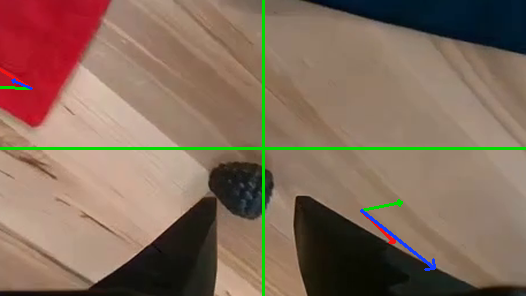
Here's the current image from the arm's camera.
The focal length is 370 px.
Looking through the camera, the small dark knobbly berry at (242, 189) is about 15 centimetres away.
